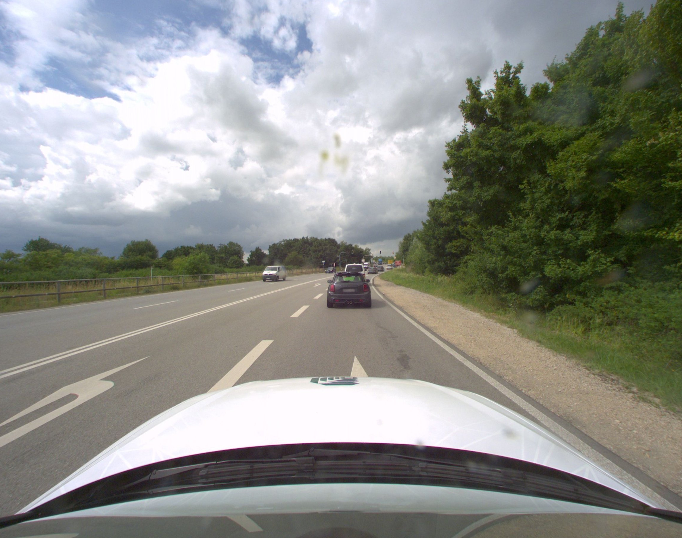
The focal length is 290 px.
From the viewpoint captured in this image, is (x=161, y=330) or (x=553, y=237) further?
(x=553, y=237)

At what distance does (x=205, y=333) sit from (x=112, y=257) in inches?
2940

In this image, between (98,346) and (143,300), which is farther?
(143,300)

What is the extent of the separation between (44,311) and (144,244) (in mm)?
73849

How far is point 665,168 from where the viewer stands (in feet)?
19.9

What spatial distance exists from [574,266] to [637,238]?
215cm

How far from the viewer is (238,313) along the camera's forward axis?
32.9 feet

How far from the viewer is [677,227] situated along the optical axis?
624cm

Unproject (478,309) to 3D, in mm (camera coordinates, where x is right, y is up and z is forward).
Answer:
(5686, -1668, 12166)

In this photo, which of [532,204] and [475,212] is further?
[475,212]

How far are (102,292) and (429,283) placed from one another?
22.8m

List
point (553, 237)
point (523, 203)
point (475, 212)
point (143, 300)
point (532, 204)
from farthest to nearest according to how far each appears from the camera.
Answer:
point (143, 300) → point (475, 212) → point (523, 203) → point (532, 204) → point (553, 237)

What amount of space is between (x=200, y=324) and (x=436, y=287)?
17780 mm

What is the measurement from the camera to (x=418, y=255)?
39.8 metres

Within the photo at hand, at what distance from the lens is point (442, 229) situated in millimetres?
28063

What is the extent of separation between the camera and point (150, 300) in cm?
1538

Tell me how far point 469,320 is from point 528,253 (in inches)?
117

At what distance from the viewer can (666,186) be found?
18.9 feet

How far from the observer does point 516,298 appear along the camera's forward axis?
10486mm

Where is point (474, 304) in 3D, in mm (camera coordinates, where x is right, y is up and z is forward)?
(6104, -1614, 13488)

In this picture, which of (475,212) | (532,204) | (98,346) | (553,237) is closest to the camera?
(98,346)

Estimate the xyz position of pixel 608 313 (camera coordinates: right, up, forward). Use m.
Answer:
(6.02, -0.98, 6.73)

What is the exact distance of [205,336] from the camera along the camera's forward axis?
6.51 meters
